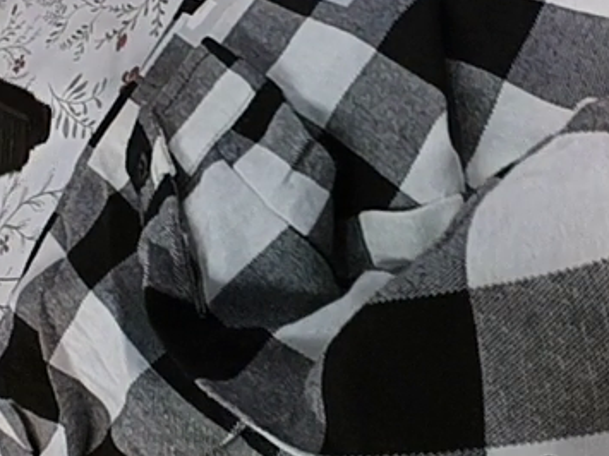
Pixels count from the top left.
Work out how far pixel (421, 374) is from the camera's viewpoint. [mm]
Pixel (421, 374) sits 134 mm from the camera.
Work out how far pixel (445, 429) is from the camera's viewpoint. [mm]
Pixel (445, 429) sits 128 mm from the camera.
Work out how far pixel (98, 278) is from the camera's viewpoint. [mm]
Pixel (98, 278) sits 216 mm from the camera.
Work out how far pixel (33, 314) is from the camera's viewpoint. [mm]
Pixel (33, 314) sits 223 mm from the camera.
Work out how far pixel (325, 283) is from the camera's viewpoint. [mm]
Pixel (325, 283) sits 186 mm from the camera.
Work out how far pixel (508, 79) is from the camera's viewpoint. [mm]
Pixel (508, 79) sits 187 mm from the camera.
